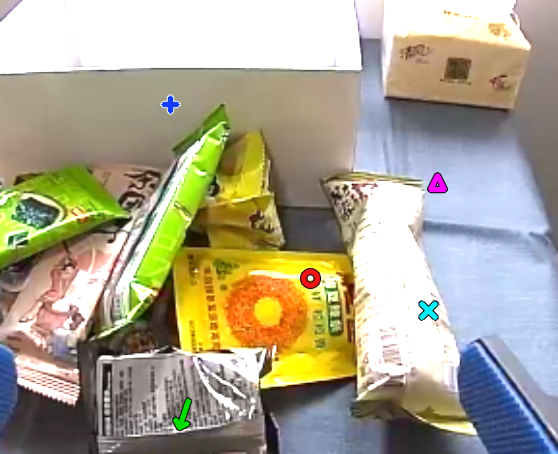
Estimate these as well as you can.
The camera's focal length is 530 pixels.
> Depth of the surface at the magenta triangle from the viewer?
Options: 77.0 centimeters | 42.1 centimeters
42.1 centimeters
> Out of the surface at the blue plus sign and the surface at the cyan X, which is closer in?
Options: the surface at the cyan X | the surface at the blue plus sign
the surface at the cyan X
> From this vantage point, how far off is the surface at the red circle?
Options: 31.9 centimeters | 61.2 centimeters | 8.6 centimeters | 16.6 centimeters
31.9 centimeters
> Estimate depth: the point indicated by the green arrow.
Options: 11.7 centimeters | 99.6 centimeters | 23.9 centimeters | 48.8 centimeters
23.9 centimeters
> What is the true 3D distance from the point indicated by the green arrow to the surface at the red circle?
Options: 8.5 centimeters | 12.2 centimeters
12.2 centimeters
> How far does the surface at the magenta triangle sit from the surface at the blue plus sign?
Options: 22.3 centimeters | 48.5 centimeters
22.3 centimeters
